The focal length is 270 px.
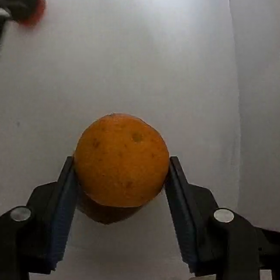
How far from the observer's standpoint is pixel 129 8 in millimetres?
223

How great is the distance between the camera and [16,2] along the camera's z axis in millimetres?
112

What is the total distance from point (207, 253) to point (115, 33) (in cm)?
19.5

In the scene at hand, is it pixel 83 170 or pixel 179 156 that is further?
pixel 179 156

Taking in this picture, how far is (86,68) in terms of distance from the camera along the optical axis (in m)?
0.208

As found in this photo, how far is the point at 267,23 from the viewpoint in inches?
6.37

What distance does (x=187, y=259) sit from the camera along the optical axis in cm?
8.0

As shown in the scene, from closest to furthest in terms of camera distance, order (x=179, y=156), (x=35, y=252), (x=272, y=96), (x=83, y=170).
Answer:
1. (x=35, y=252)
2. (x=83, y=170)
3. (x=272, y=96)
4. (x=179, y=156)

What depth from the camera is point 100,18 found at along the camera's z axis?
21.9 centimetres

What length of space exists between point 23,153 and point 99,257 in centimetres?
9.8

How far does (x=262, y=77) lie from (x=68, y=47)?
0.159 metres

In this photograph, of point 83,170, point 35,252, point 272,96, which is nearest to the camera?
point 35,252

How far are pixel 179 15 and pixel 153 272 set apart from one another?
0.698 feet

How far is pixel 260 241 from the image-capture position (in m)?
0.078

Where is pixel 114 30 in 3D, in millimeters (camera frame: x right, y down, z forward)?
(-22, -95, 217)

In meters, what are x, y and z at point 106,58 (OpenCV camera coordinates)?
(-0.027, -0.067, 0.211)

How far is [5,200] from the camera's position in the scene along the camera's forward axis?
184 millimetres

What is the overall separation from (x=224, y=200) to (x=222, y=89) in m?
0.090

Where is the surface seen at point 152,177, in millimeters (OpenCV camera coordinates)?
(5, 16, 110)

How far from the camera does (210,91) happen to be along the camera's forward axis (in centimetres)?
20.9

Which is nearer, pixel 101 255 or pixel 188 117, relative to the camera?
pixel 101 255

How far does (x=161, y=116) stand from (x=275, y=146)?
0.294 feet

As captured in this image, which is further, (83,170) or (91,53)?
(91,53)
